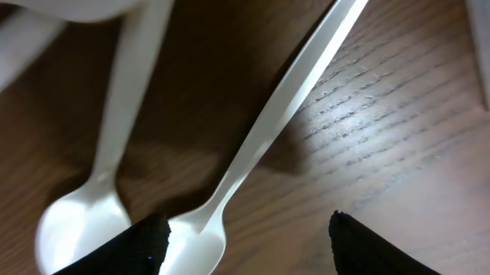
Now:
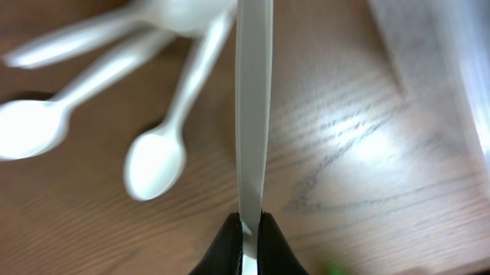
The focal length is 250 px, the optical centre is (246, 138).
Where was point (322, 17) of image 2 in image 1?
out of view
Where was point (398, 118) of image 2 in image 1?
[465, 144]
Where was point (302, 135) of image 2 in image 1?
[319, 178]
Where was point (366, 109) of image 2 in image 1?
[418, 135]
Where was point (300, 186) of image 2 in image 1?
[314, 243]
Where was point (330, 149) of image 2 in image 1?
[360, 193]
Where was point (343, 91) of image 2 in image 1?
[385, 110]
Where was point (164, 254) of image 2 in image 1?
out of view
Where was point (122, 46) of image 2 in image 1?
out of view
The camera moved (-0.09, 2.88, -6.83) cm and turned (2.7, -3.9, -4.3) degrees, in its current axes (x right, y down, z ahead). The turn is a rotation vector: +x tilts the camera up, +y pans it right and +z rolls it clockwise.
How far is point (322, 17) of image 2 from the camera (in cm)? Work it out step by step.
In image 1: out of view, so can't triangulate
Depth by eye: about 14.5 cm
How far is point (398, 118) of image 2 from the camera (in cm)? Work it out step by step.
In image 1: (465, 144)
Lens distortion: small
Corrected for the turn = (465, 144) rotated by (-2.7, 3.9, 4.3) degrees = (496, 175)
Parallax in x = 496 - 398 = 98 px
Pixels from centre = 496 - 246 = 250 px
Depth = (focal length * move right - pixels from centre * move ahead) / parallax = (250 * (-0.09) - 250 * (-6.83)) / 98 = (-22.5 - (-1707.5)) / 98 = 1685 / 98 = 17.2 cm
